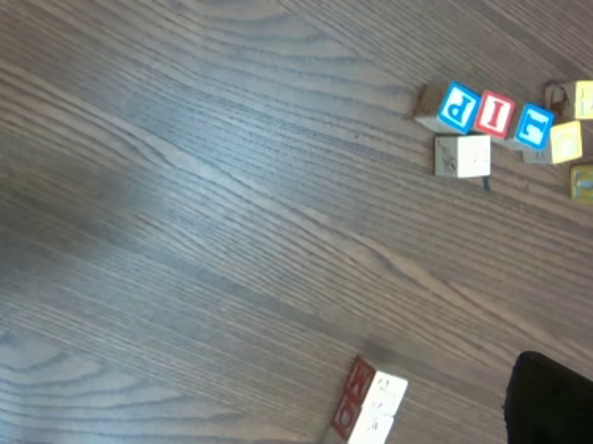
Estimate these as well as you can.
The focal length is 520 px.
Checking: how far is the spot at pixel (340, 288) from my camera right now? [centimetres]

around 41.3 centimetres

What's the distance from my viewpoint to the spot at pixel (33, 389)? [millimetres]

around 335 millimetres

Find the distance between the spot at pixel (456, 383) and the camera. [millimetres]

around 472 millimetres

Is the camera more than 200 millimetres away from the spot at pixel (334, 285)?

yep

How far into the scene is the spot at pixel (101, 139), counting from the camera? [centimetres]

around 32.7 centimetres

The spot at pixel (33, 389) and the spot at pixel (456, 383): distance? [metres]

around 0.345 metres

